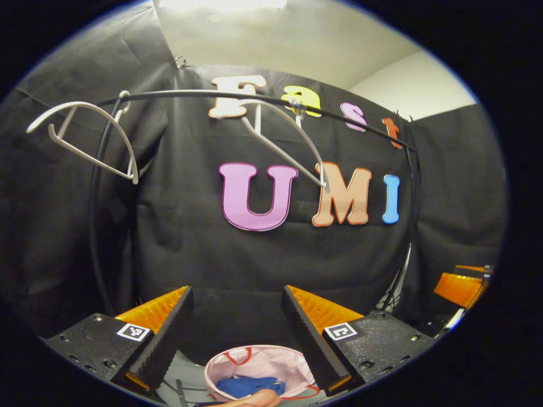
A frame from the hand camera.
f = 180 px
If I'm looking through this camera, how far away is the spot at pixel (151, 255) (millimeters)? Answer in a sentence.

I'd estimate 512 millimetres.

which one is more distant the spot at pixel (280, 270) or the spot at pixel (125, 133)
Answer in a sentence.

The spot at pixel (280, 270), it's more distant.

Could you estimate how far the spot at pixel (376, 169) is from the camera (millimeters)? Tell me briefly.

About 808 millimetres from the camera.

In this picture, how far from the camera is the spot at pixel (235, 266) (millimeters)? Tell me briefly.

Depth: 636 millimetres.

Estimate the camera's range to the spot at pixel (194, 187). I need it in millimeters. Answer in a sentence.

The depth is 624 millimetres.

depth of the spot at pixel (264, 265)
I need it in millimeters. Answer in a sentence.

It's about 660 millimetres away.

